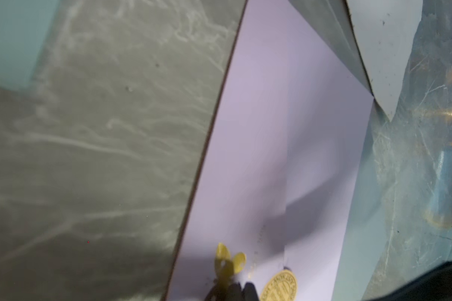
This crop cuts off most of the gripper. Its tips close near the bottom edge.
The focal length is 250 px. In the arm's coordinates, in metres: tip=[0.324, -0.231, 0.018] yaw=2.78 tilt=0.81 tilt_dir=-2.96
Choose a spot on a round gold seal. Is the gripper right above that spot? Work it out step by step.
Round gold seal: at (278, 299)
Where the gripper would land: (236, 291)
Error right in the picture ≈ 0.026 m
Error up in the picture ≈ -0.015 m
Picture right, in the arm's axes = (cos(yaw), sin(yaw)) = (cos(2.78), sin(2.78)) = (-0.935, 0.354)
Picture up, in the arm's axes = (-sin(yaw), cos(yaw)) = (-0.354, -0.935)
Move = error right × picture right + error up × picture up = 0.026 × (-0.935, 0.354) + (-0.015) × (-0.354, -0.935) = (-0.019, 0.023) m
Goal = tip + move = (0.324, -0.231) + (-0.019, 0.023) = (0.305, -0.208) m
Length of the move = √((-0.019)² + 0.023²) = 0.030 m
Lined up (within 0.02 m)? 0.030 ≥ 0.02, so no
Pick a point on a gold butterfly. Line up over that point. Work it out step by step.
Gold butterfly: at (225, 263)
Where the gripper would land: (236, 291)
Error right in the picture ≈ -0.006 m
Error up in the picture ≈ 0.013 m
Picture right, in the arm's axes = (cos(yaw), sin(yaw)) = (cos(2.78), sin(2.78)) = (-0.935, 0.354)
Picture up, in the arm's axes = (-sin(yaw), cos(yaw)) = (-0.354, -0.935)
Move = error right × picture right + error up × picture up = -0.006 × (-0.935, 0.354) + 0.013 × (-0.354, -0.935) = (0.001, -0.014) m
Goal = tip + move = (0.324, -0.231) + (0.001, -0.014) = (0.325, -0.245) m
Length of the move = √(0.001² + (-0.014)²) = 0.014 m
Already lined up (within 0.02 m)? 0.014 < 0.02, so yes
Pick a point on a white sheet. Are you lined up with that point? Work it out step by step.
White sheet: at (386, 12)
Where the gripper would land: (236, 291)
Error right in the picture ≈ 0.142 m
Error up in the picture ≈ 0.138 m
Picture right, in the arm's axes = (cos(yaw), sin(yaw)) = (cos(2.78), sin(2.78)) = (-0.935, 0.354)
Picture up, in the arm's axes = (-sin(yaw), cos(yaw)) = (-0.354, -0.935)
Move = error right × picture right + error up × picture up = 0.142 × (-0.935, 0.354) + 0.138 × (-0.354, -0.935) = (-0.182, -0.079) m
Goal = tip + move = (0.324, -0.231) + (-0.182, -0.079) = (0.142, -0.310) m
Length of the move = √((-0.182)² + (-0.079)²) = 0.198 m
Lined up (within 0.02 m)? 0.198 ≥ 0.02, so no
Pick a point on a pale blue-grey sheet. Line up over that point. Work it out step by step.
Pale blue-grey sheet: at (354, 214)
Where the gripper would land: (236, 291)
Error right in the picture ≈ 0.104 m
Error up in the picture ≈ 0.006 m
Picture right, in the arm's axes = (cos(yaw), sin(yaw)) = (cos(2.78), sin(2.78)) = (-0.935, 0.354)
Picture up, in the arm's axes = (-sin(yaw), cos(yaw)) = (-0.354, -0.935)
Move = error right × picture right + error up × picture up = 0.104 × (-0.935, 0.354) + 0.006 × (-0.354, -0.935) = (-0.099, 0.031) m
Goal = tip + move = (0.324, -0.231) + (-0.099, 0.031) = (0.225, -0.200) m
Length of the move = √((-0.099)² + 0.031²) = 0.104 m
Already lined up (within 0.02 m)? 0.104 ≥ 0.02, so no
